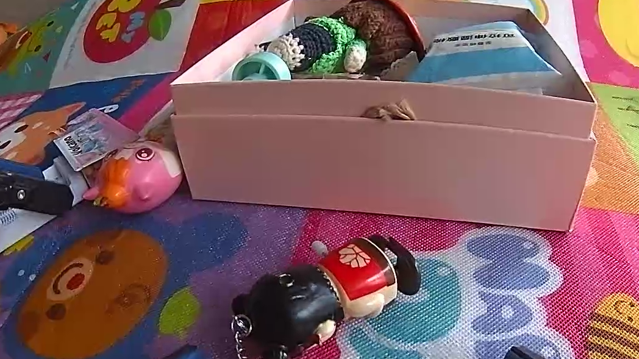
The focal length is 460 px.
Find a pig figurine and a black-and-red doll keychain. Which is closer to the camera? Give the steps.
Pig figurine: pixel (137, 178), depth: about 20.6 cm
Black-and-red doll keychain: pixel (289, 312), depth: about 12.9 cm
Depths: 12.9 < 20.6
Closer to the camera: black-and-red doll keychain
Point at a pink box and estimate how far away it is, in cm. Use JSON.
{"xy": [483, 155], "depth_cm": 18.5}
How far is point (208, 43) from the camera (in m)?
0.420
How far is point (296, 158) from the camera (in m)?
0.204
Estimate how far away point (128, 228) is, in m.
0.221
